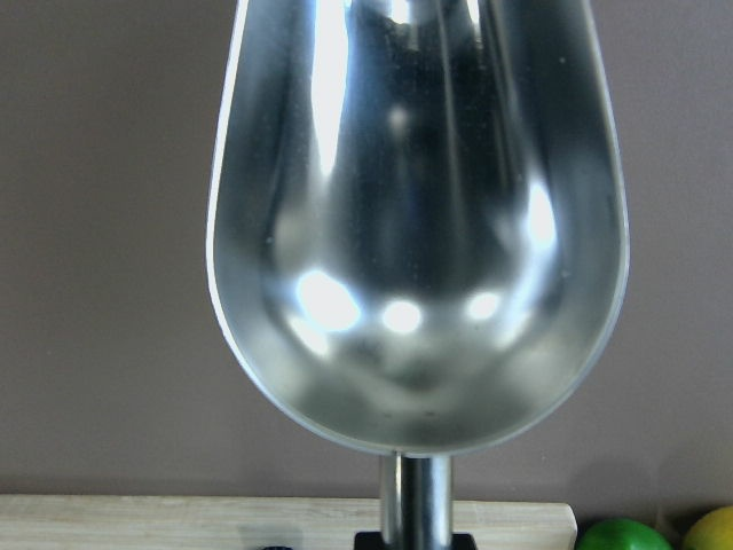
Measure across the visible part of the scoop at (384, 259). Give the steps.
Physical size ≈ 11.4 cm
Edge pixels: (207, 259), (628, 259)
Size in pixels = 628 - 207 = 421 px
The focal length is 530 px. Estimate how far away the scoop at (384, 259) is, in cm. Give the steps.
Depth = focal length × physical size / size in pixels = 530 × 11.4 / 421 = 14.4 cm
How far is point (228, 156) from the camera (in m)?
0.148
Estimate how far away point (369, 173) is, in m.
0.154
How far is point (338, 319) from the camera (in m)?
0.148
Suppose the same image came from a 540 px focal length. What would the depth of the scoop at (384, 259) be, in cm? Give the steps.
Depth = focal length × physical size / size in pixels = 540 × 11.4 / 421 = 14.6 cm
